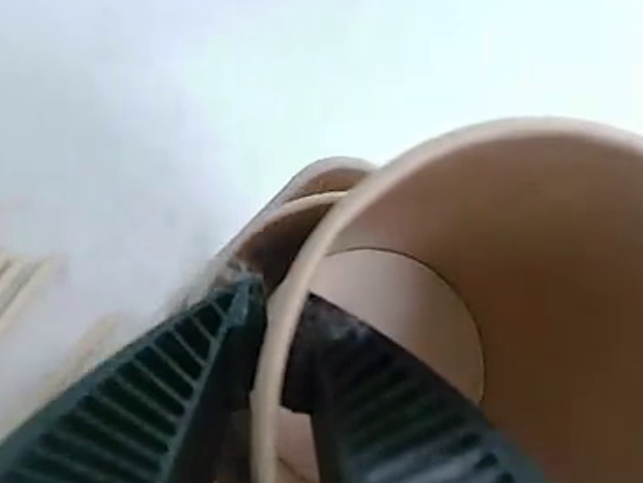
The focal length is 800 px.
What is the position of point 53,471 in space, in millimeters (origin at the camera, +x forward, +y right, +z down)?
(91, -30, 26)

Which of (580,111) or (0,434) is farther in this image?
(580,111)

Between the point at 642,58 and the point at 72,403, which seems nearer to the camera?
the point at 72,403

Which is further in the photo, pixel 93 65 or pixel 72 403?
pixel 93 65

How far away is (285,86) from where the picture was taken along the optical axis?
1.176 ft

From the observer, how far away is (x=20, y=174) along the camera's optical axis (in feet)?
1.069

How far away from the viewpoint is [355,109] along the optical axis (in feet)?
1.189

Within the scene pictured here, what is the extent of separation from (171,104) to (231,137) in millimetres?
30

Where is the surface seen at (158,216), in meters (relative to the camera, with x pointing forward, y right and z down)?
(0.334, -0.069, -0.010)

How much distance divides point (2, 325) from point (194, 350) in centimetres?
22.0

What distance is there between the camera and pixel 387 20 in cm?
37.4

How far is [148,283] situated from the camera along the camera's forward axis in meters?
0.328

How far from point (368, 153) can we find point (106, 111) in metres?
0.117

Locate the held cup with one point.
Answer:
[573,336]

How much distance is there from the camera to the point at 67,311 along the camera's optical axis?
1.044 ft

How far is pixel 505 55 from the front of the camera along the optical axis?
380 mm

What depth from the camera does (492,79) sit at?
0.377 metres

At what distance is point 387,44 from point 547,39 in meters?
0.080
